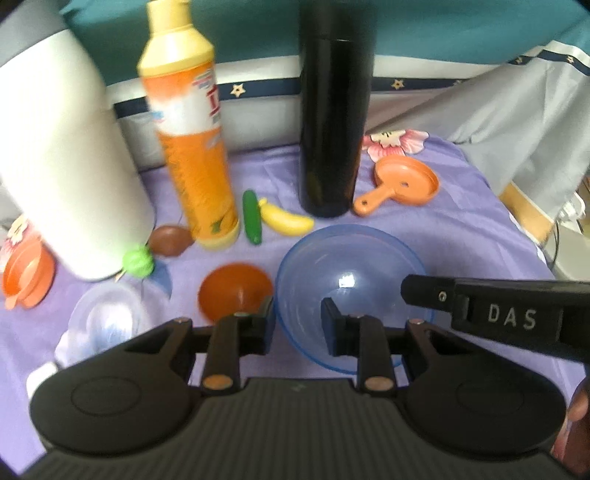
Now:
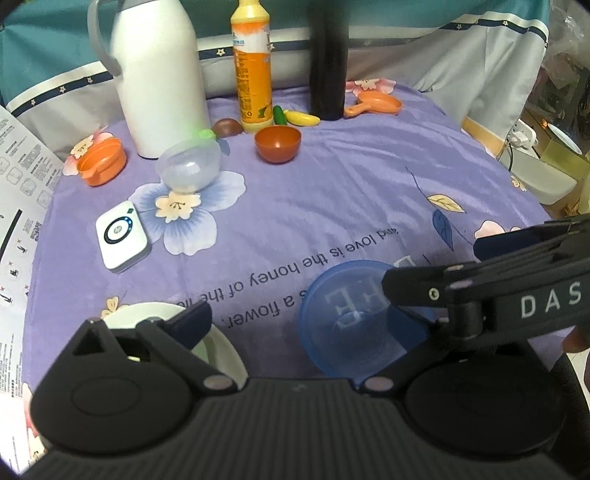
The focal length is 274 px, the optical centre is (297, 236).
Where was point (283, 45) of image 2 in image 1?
[257, 88]
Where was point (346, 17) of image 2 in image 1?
[370, 46]
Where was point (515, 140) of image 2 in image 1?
[563, 214]
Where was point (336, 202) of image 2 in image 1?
hidden
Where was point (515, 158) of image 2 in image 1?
[561, 243]
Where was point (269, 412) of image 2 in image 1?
on the gripper
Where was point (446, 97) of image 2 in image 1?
[488, 155]
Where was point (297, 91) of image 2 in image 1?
[284, 153]
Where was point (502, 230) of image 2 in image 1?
hidden
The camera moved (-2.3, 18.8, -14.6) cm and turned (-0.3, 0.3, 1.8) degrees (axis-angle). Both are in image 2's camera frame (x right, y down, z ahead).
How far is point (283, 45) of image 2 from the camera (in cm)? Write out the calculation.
In image 1: (257, 88)
Lens distortion: too large to triangulate
Depth by eye ≈ 42.0 cm
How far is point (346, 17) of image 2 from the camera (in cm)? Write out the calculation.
In image 1: (370, 46)
Lens distortion: too large to triangulate
Depth by eye ≈ 32.5 cm
